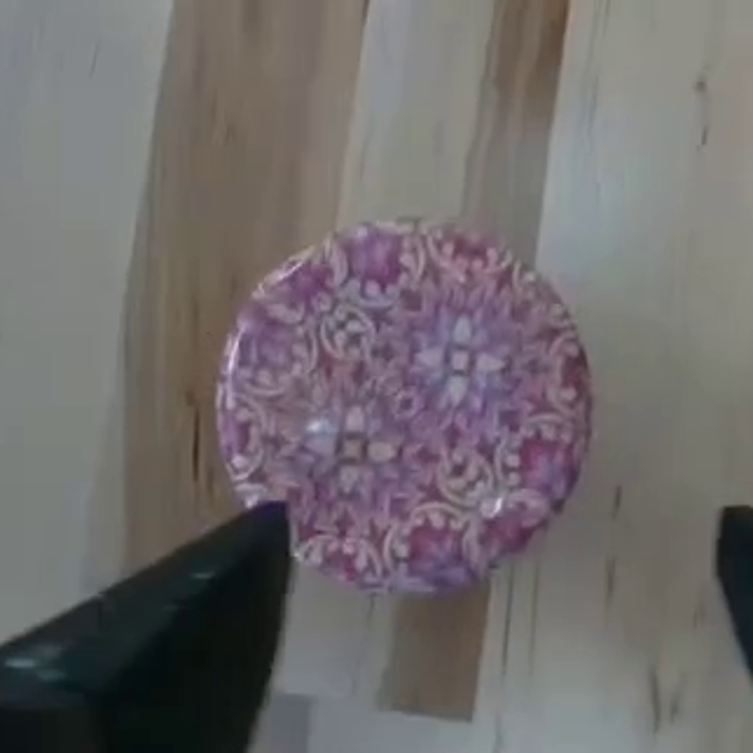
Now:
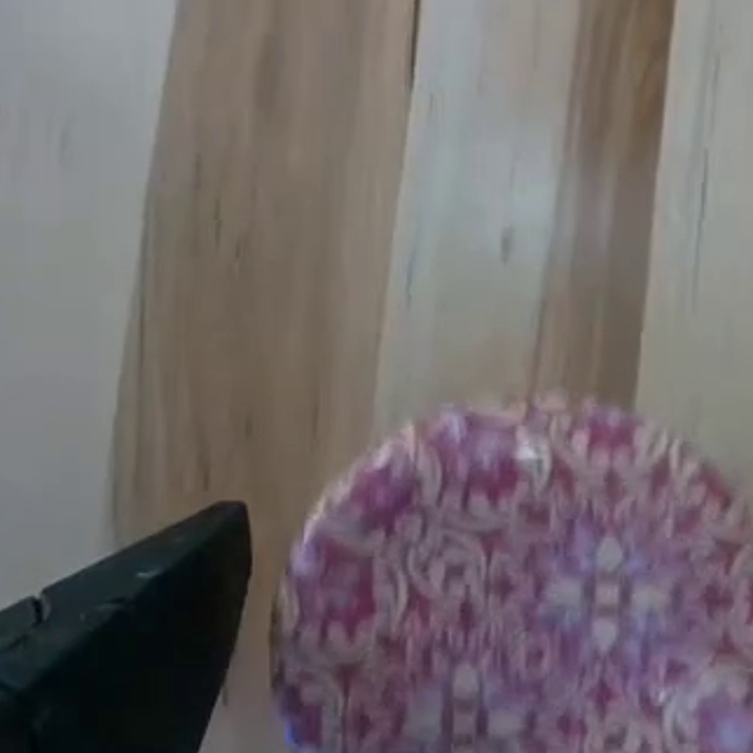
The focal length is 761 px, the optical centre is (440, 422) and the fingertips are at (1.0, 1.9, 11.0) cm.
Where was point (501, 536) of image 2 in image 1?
[388, 313]
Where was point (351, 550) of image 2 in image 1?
[281, 318]
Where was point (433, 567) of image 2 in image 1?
[338, 333]
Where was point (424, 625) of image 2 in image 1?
[328, 376]
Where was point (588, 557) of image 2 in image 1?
[448, 332]
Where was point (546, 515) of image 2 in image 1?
[419, 299]
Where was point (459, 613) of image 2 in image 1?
[354, 369]
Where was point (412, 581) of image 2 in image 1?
[322, 343]
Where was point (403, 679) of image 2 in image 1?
[310, 413]
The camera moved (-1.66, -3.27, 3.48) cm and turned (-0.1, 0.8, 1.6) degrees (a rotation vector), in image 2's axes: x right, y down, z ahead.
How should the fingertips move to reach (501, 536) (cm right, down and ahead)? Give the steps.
In image 1: (388, 313)
Lens distortion: small
Without the rotation = (388, 313) rotated by (0.1, -0.8, -1.6) degrees = (374, 313)
Shift in y = 313 - 536 = -223 px
Pixels from centre = 313 - 422 = -109 px
Depth = (focal length × move down - pixels from centre × move ahead) / shift = (761 × (-3.27) - (-109) × 3.48) / (-223) = (-2488.47 - (-379.32)) / (-223) = -2109.15 / (-223) = 9.5 cm
Right of the camera = (x - centre x) × depth / focal length = (501 - 440) × 9.5 / 761 = 0.8 cm
Down from the camera = (y - centre y) × depth / focal length = (536 - 422) × 9.5 / 761 = 1.4 cm
Offset = (right, down, depth) - fingertips = (0.8, 1.4, 9.5) - (1.0, 1.9, 11.0) = (-0.2, -0.5, -1.5) cm
Is that point where the fingertips would close? yes
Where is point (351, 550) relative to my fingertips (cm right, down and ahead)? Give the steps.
In image 1: (281, 318)
Lens distortion: small
Without the rotation = (281, 318) rotated by (0.1, -0.8, -1.6) degrees = (267, 321)
Shift in y = 321 - 550 = -229 px
Pixels from centre = 321 - 422 = -101 px
Depth = (focal length × move down - pixels from centre × move ahead) / shift = (761 × (-3.27) - (-101) × 3.48) / (-229) = (-2488.47 - (-351.48)) / (-229) = -2136.99 / (-229) = 9.3 cm
Right of the camera = (x - centre x) × depth / focal length = (351 - 440) × 9.3 / 761 = -1.1 cm
Down from the camera = (y - centre y) × depth / focal length = (550 - 422) × 9.3 / 761 = 1.6 cm
Offset = (right, down, depth) - fingertips = (-1.1, 1.6, 9.3) - (1.0, 1.9, 11.0) = (-2.1, -0.3, -1.7) cm
Is that point where the fingertips would close? maybe
